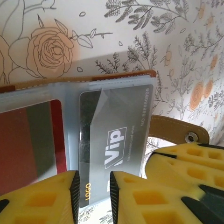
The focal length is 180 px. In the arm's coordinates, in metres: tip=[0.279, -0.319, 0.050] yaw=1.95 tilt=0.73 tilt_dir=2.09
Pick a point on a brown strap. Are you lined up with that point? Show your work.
Brown strap: pixel (174, 130)
Going straight down, the gripper lands at: (71, 160)
Offset right in the picture ≈ 0.088 m
Offset up in the picture ≈ -0.003 m
Picture right, in the arm's axes = (cos(yaw), sin(yaw)) = (cos(1.95), sin(1.95)) = (-0.370, 0.929)
Picture up, in the arm's axes = (-sin(yaw), cos(yaw)) = (-0.929, -0.370)
Move = offset right * picture right + offset up * picture up = 0.088 * (-0.370, 0.929) + (-0.003) * (-0.929, -0.370) = (-0.030, 0.083) m
New position = tip + move = (0.279, -0.319) + (-0.030, 0.083) = (0.249, -0.236) m
Distance to move = sqrt((-0.030)^2 + 0.083^2) = 0.088 m
Lined up (within 0.02 m)? 0.088 >= 0.02, so no
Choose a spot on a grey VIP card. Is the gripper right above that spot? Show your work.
Grey VIP card: pixel (116, 135)
Going straight down, the gripper lands at: (71, 160)
Offset right in the picture ≈ 0.034 m
Offset up in the picture ≈ 0.007 m
Picture right, in the arm's axes = (cos(yaw), sin(yaw)) = (cos(1.95), sin(1.95)) = (-0.370, 0.929)
Picture up, in the arm's axes = (-sin(yaw), cos(yaw)) = (-0.929, -0.370)
Move = offset right * picture right + offset up * picture up = 0.034 * (-0.370, 0.929) + 0.007 * (-0.929, -0.370) = (-0.019, 0.029) m
New position = tip + move = (0.279, -0.319) + (-0.019, 0.029) = (0.260, -0.290) m
Distance to move = sqrt((-0.019)^2 + 0.029^2) = 0.035 m
Lined up (within 0.02 m)? 0.035 >= 0.02, so no
